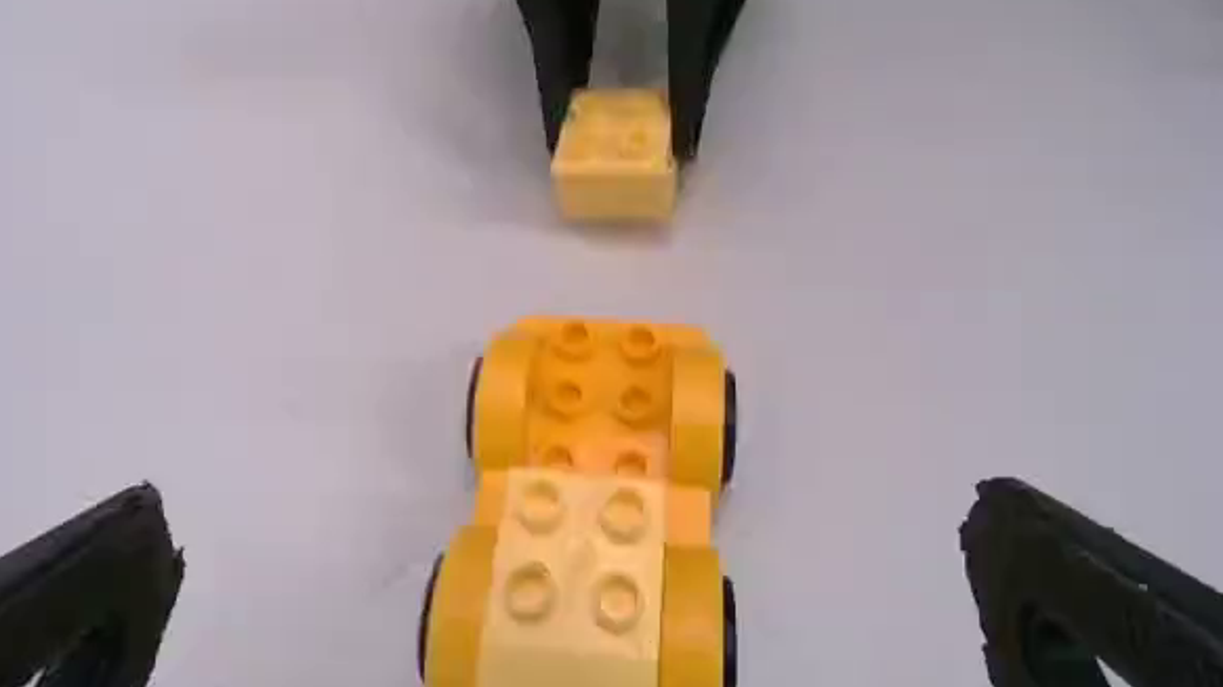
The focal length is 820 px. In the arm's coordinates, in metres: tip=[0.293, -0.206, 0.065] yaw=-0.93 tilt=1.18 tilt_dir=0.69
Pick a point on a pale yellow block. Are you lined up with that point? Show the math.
Pale yellow block: at (572, 589)
Going straight down, the gripper lands at: (619, 662)
Offset right in the image ≈ -0.008 m
Offset up in the image ≈ 0.012 m
Image right, in the arm's axes = (cos(yaw), sin(yaw)) = (cos(-0.93), sin(-0.93)) = (0.598, -0.802)
Image up, in the arm's axes = (-sin(yaw), cos(yaw)) = (0.802, 0.598)
Move = offset right × image right + offset up × image up = -0.008 × (0.598, -0.802) + 0.012 × (0.802, 0.598) = (0.005, 0.014) m
Goal = tip + move = (0.293, -0.206) + (0.005, 0.014) = (0.298, -0.192) m
Distance to move = √(0.005² + 0.014²) = 0.015 m
Lined up (within 0.02 m)? 0.015 < 0.02, so yes
